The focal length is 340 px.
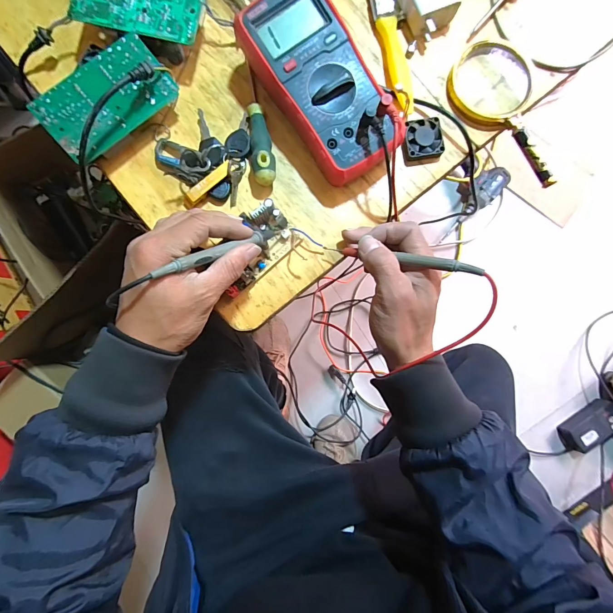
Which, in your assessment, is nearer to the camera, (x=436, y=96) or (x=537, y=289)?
(x=436, y=96)

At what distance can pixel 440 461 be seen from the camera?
28.2 centimetres

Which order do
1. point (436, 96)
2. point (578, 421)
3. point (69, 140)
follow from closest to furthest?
point (69, 140) → point (436, 96) → point (578, 421)

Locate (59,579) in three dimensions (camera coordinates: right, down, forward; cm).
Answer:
(-16.9, 18.7, 23.0)

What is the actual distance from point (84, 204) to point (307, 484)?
0.84 m

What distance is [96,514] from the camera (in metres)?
0.25

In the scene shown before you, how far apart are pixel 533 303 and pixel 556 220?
0.779ft

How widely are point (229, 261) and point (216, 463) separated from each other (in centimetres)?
24.4

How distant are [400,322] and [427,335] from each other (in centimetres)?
3.3

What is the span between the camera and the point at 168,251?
25.1 centimetres

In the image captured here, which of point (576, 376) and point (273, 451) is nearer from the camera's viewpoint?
point (273, 451)

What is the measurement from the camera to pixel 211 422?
38.5 cm

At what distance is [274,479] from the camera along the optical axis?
1.335 ft

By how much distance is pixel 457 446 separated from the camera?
0.28 meters

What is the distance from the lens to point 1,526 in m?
0.23

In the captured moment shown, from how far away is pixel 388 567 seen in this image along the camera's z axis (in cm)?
35.2

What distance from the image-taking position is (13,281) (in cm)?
85.1

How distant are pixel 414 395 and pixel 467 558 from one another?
0.448ft

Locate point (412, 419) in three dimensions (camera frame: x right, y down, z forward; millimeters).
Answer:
(99, 106, 314)

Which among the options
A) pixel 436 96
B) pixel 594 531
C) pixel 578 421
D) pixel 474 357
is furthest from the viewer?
pixel 578 421

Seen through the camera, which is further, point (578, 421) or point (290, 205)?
point (578, 421)

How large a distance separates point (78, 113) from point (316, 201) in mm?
244

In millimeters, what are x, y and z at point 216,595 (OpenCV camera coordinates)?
(-105, 337, 392)
